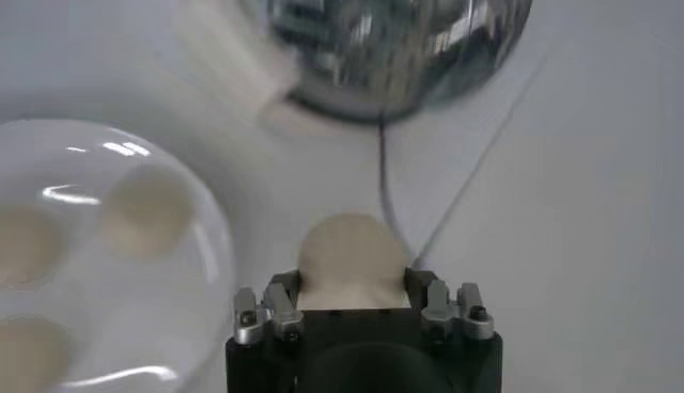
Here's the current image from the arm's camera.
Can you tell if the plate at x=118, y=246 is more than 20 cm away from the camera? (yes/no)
Yes.

